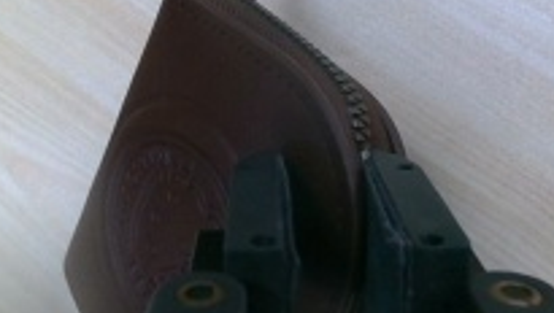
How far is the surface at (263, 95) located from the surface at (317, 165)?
2.0 centimetres
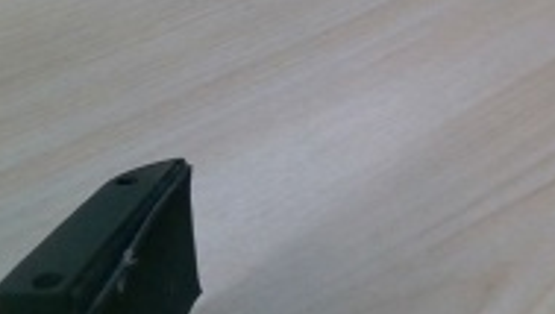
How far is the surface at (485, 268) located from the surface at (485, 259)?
0.2 centimetres
